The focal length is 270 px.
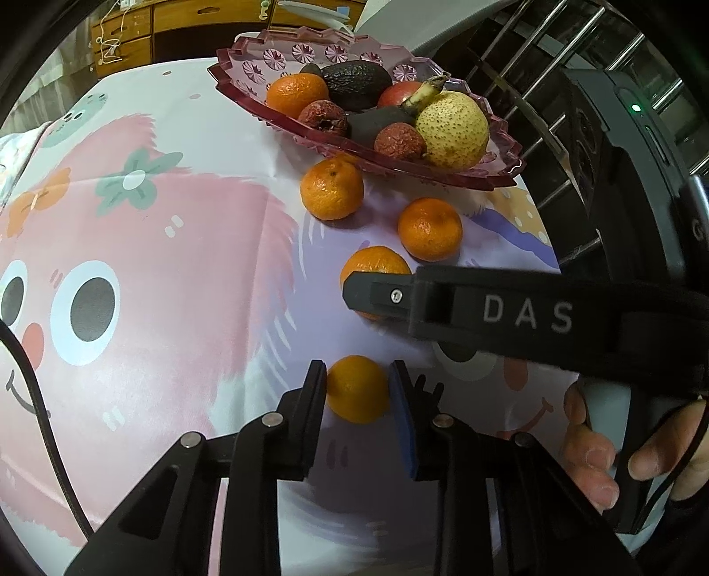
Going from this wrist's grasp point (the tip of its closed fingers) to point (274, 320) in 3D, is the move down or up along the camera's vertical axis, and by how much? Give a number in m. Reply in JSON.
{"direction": "up", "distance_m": 0.024}

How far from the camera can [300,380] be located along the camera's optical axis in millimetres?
139

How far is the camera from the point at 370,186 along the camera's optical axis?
0.20 metres

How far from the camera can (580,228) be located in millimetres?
319

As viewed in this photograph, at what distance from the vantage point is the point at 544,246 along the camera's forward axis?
0.869ft

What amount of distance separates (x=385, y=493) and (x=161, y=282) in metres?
0.18

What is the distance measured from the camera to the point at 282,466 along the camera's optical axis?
66 mm

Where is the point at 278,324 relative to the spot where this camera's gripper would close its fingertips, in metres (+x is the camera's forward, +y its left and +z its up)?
(0.015, 0.041, 0.022)

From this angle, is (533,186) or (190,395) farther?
(533,186)

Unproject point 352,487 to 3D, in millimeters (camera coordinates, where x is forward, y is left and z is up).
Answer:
(125, 1, -103)

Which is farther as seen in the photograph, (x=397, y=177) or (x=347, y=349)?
(x=397, y=177)

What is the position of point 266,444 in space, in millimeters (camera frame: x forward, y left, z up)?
(70, 26, -42)

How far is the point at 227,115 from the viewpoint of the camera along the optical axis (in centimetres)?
19.0

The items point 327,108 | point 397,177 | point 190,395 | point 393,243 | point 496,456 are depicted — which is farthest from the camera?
point 397,177

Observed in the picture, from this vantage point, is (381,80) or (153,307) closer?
(153,307)

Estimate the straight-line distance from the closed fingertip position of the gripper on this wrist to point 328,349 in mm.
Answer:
25

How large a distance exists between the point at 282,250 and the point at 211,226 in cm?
5.1

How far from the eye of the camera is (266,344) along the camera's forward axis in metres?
0.14

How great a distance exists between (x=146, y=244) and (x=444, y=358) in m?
0.21

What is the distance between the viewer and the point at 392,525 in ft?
0.40

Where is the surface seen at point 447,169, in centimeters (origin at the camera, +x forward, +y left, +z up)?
(16.5, -6.5, 9.0)

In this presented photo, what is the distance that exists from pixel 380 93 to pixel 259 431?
274 mm

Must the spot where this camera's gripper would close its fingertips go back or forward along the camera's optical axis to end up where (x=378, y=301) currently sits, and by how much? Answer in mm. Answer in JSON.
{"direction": "back", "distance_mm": 18}

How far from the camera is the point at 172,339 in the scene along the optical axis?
0.12 m

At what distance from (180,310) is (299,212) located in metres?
0.10

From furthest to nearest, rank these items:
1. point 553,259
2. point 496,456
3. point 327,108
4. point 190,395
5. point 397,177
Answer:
point 553,259 > point 397,177 > point 327,108 > point 190,395 > point 496,456

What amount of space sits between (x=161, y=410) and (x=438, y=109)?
0.778 ft
